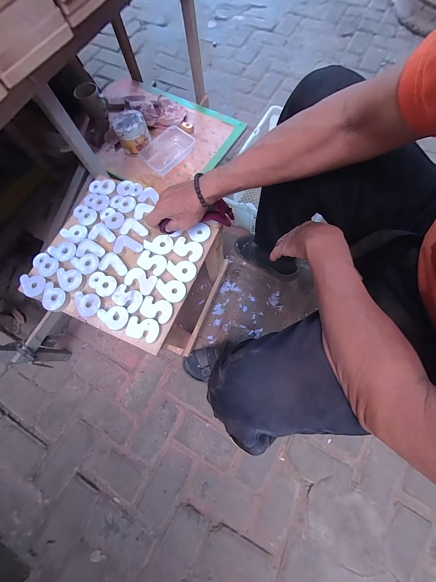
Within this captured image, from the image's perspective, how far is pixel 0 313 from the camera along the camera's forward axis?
84.0cm

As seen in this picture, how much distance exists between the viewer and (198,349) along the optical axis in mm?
764

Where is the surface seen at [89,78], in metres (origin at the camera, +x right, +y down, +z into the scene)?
(-0.472, -0.779, 0.823)

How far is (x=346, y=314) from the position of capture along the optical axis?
0.859 ft

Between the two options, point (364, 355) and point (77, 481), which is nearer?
point (364, 355)

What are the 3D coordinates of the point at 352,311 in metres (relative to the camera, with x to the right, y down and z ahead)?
(0.157, 0.024, 0.261)

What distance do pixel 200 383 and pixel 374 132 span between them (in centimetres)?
71.7

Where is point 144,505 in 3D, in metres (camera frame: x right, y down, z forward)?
(-0.216, 0.626, 0.655)

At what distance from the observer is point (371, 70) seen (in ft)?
3.909

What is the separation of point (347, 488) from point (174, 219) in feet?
2.806

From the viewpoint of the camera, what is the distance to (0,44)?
0.321m

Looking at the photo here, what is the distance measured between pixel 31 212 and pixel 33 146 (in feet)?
0.711

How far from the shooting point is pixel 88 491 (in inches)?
26.56

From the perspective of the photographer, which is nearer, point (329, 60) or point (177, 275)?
point (177, 275)

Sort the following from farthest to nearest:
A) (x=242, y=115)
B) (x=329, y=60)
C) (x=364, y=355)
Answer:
(x=329, y=60), (x=242, y=115), (x=364, y=355)

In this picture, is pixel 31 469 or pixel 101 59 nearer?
pixel 31 469

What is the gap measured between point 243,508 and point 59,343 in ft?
2.629

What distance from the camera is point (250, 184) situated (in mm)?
362

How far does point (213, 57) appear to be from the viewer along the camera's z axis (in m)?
1.282

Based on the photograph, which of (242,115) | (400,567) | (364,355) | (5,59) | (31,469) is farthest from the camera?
(242,115)

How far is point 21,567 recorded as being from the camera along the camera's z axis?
623mm

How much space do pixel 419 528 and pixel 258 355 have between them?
0.843 metres

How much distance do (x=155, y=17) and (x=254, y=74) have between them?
83.6 cm
